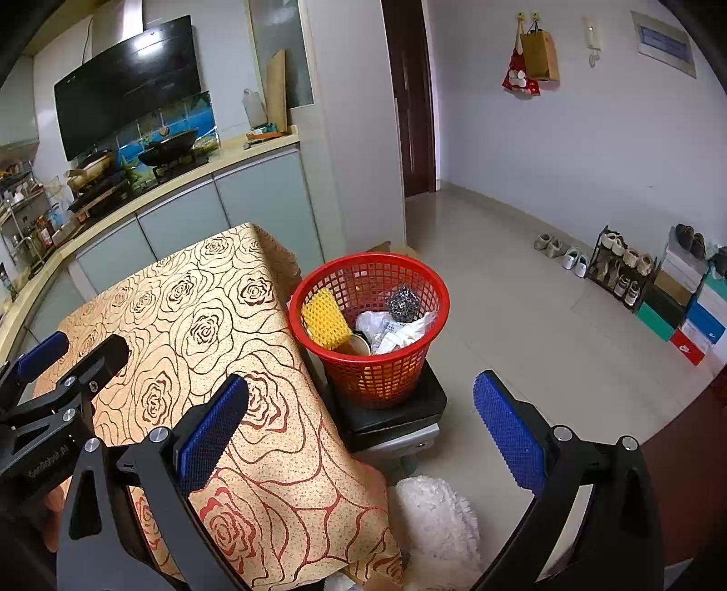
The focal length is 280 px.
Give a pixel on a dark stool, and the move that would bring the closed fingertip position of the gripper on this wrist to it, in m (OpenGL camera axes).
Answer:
(400, 409), offset (0.062, -0.143, -0.297)

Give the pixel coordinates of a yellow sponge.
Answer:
[325, 318]

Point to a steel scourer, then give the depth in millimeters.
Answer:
(403, 303), 388 millimeters

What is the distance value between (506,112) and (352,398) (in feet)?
6.555

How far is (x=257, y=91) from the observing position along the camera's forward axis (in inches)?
47.24

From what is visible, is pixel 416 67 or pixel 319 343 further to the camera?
pixel 416 67

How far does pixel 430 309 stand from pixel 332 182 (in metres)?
0.746

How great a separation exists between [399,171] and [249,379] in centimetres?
104.2

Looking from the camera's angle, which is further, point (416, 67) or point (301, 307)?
point (416, 67)

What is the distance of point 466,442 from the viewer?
788 millimetres

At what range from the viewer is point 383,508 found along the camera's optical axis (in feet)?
0.585

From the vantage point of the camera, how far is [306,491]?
7.32 inches

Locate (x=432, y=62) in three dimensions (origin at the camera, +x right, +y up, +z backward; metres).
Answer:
(0.571, 1.890, -1.589)

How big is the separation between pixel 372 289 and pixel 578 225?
1.719 metres

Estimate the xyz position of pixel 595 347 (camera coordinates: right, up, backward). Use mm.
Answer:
(1077, -224, -933)

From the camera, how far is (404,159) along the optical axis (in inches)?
81.15

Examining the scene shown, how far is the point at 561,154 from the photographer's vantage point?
48.57 inches

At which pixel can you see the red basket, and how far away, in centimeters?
(427, 282), 39.4 centimeters

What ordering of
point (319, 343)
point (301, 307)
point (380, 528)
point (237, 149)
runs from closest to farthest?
point (380, 528) < point (319, 343) < point (301, 307) < point (237, 149)

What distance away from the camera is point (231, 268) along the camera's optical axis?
452 mm

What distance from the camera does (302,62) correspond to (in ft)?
2.316
